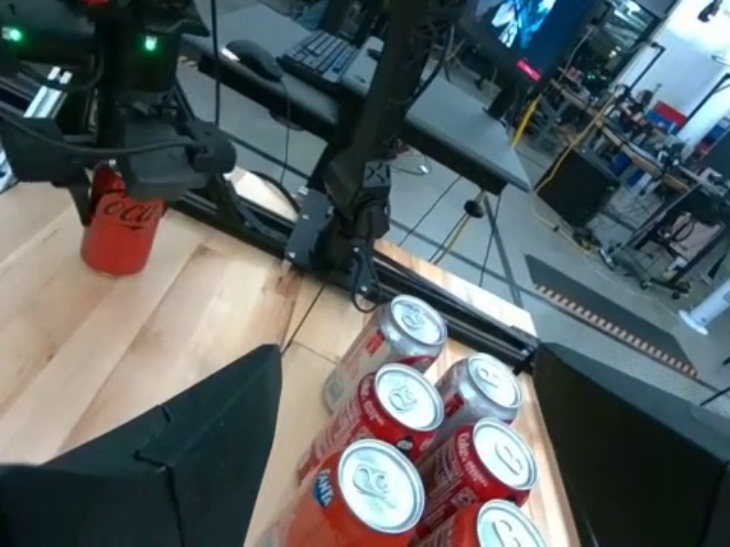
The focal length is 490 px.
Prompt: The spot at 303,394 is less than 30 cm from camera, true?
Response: nope

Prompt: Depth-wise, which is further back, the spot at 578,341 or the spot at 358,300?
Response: the spot at 578,341

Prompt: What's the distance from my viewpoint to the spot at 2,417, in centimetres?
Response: about 35.6 cm

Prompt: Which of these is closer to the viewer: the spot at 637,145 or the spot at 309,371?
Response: the spot at 309,371

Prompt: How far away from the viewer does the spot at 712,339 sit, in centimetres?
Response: about 409.8 cm

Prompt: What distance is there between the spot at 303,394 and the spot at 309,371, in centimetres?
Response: about 2.9 cm

